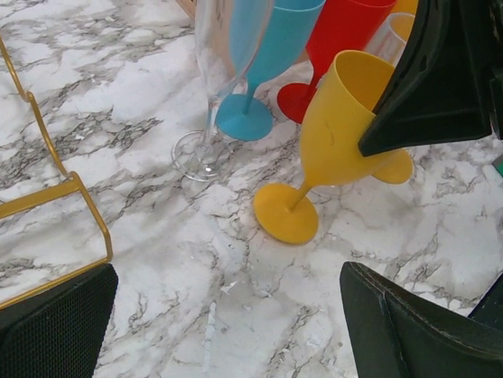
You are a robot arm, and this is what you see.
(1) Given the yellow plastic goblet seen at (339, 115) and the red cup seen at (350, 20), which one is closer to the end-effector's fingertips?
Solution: the yellow plastic goblet
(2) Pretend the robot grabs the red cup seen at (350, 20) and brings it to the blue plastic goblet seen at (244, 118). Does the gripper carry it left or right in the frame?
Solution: left
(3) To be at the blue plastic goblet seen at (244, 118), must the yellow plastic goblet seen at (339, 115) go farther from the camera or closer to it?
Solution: farther
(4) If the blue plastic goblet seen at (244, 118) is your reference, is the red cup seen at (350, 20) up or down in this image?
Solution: up
